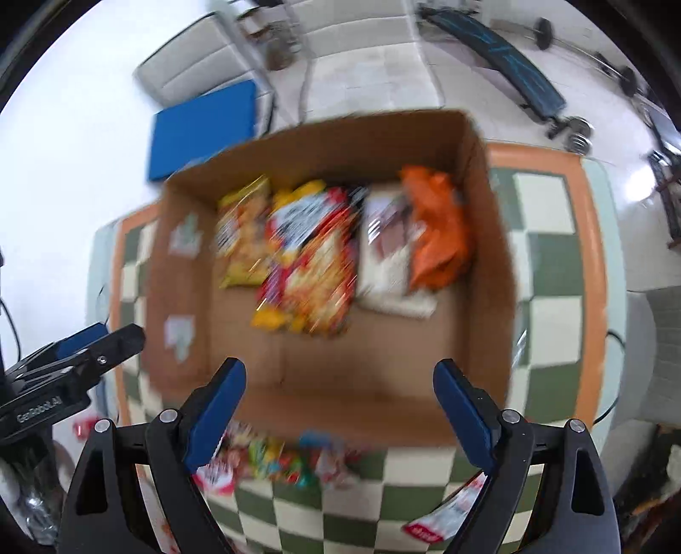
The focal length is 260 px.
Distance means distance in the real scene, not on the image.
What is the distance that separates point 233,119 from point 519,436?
2.849ft

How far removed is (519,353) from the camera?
22.4cm

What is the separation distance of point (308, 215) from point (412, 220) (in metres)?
0.103

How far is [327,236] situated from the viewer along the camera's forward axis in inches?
9.85

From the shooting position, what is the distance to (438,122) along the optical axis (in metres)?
0.164

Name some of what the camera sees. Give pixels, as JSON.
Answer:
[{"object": "cardboard box", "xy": [490, 239]}]

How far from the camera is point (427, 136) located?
0.181m

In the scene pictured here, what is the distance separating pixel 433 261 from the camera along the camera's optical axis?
0.212 metres

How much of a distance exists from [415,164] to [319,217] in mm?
109

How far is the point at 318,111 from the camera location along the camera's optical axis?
2.114ft

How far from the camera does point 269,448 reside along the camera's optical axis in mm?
291

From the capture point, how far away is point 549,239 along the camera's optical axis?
0.221 metres

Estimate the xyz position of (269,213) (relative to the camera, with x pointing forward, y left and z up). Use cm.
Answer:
(27.8, 7.6, 8.5)

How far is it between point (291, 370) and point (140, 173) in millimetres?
860

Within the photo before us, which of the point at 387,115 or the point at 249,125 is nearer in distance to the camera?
the point at 387,115

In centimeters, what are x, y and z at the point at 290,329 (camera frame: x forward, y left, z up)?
(28.2, 5.2, -4.4)

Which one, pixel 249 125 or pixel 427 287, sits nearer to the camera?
pixel 427 287
